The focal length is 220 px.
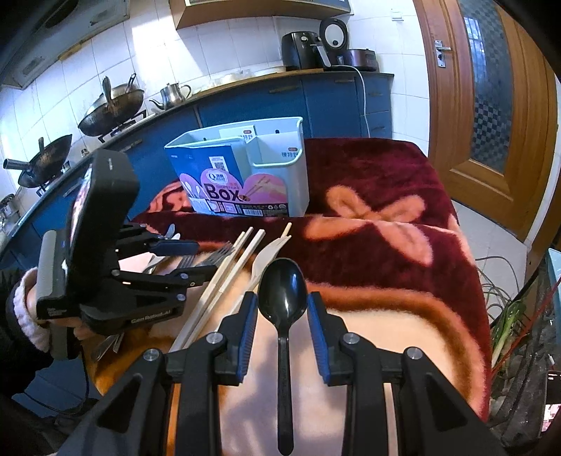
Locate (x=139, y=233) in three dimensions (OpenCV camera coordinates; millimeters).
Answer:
(-150, -11, 193)

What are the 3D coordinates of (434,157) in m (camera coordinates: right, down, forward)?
(0.988, -0.554, 1.042)

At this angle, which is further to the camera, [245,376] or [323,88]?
[323,88]

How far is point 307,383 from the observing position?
0.394ft

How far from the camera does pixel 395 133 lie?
1.214 metres

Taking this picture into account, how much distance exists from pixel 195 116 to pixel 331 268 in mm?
697

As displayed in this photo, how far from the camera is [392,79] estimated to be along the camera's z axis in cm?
95.4

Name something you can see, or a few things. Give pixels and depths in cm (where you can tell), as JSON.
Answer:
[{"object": "black spoon", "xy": [283, 316], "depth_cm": 11.6}, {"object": "wok", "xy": [112, 105]}, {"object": "wooden door", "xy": [491, 88]}, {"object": "kettle", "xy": [172, 93], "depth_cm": 77.2}]

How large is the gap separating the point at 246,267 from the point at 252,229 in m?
0.059

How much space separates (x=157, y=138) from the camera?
1.836ft

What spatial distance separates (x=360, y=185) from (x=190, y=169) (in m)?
0.235

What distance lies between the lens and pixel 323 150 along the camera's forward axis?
41.7cm

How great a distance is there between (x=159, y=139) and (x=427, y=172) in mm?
738

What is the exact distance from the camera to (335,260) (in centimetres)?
19.6

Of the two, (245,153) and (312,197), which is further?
(312,197)

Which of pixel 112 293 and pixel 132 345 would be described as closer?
pixel 112 293

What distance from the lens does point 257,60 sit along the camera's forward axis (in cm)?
96.7

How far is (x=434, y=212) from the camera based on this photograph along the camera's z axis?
226mm
